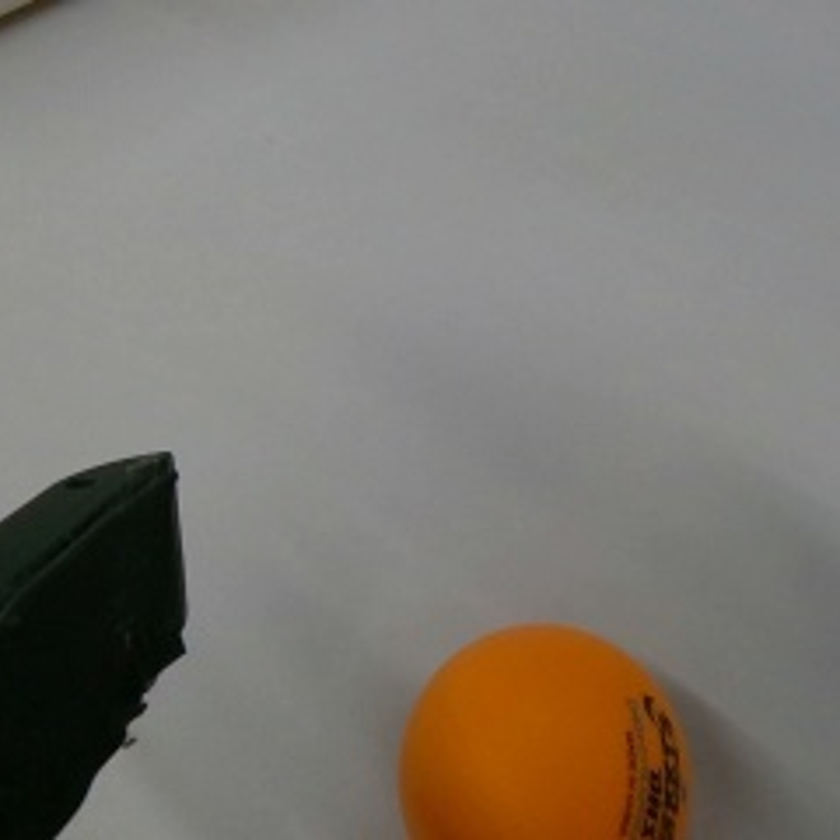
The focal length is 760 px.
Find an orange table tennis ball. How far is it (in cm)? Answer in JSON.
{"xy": [547, 736], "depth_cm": 9.6}
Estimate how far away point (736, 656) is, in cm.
13.2
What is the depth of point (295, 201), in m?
0.209
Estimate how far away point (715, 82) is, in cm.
23.0
